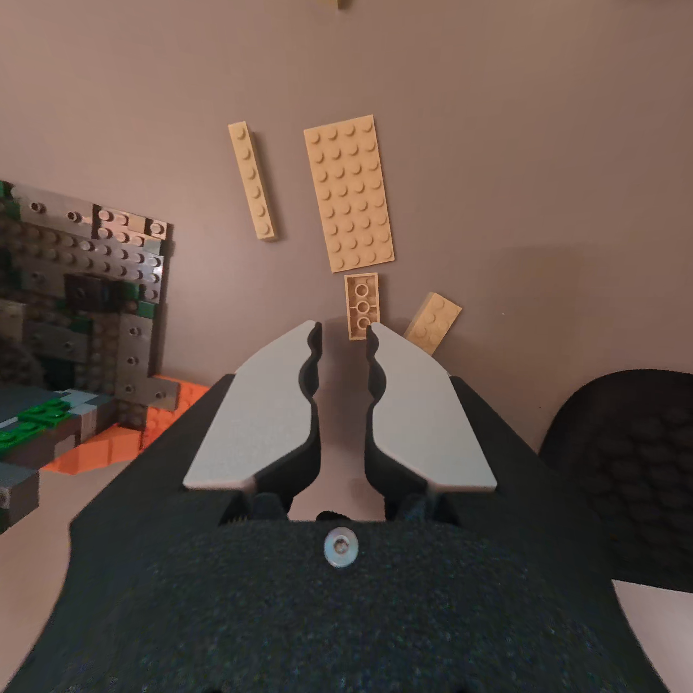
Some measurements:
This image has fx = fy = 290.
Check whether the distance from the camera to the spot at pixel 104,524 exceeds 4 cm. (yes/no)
yes
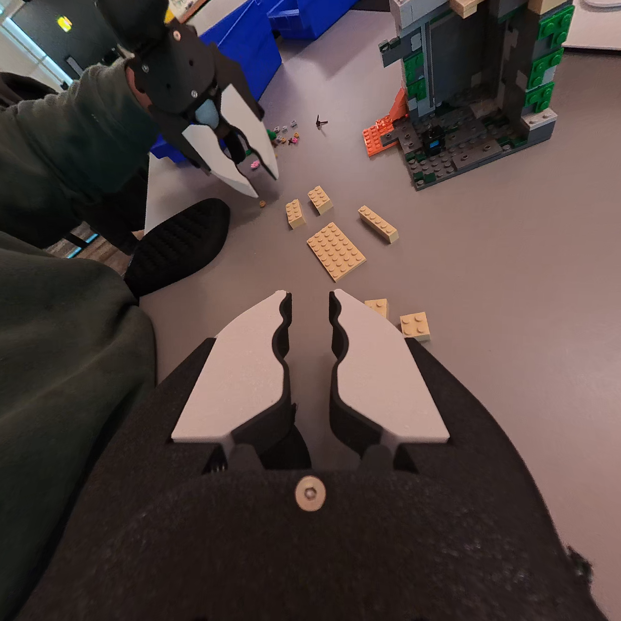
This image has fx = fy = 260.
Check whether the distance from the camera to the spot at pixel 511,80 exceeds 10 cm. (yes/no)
yes
